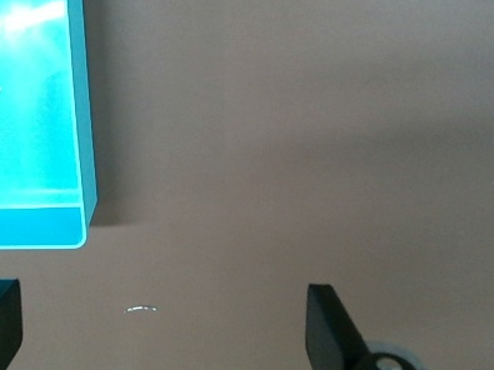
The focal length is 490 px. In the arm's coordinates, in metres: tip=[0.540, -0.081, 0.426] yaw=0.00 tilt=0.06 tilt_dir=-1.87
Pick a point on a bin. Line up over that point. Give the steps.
Bin: pixel (83, 109)
Where the gripper would land: (193, 125)
Gap right in the picture ~ -0.123 m
Gap up in the picture ~ 0.027 m
Picture right, in the arm's axes = (cos(yaw), sin(yaw)) = (cos(0.00), sin(0.00)) = (1.000, 0.000)
Picture up, in the arm's axes = (-sin(yaw), cos(yaw)) = (0.000, 1.000)
Move = gap right * picture right + gap up * picture up = -0.123 * (1.000, 0.000) + 0.027 * (0.000, 1.000) = (-0.123, 0.027) m
New position = tip + move = (0.540, -0.081) + (-0.123, 0.027) = (0.417, -0.054) m
Distance to move = sqrt((-0.123)**2 + 0.027**2) = 0.126 m
Lined up to begin with (within 0.02 m)? 0.126 >= 0.02, so no
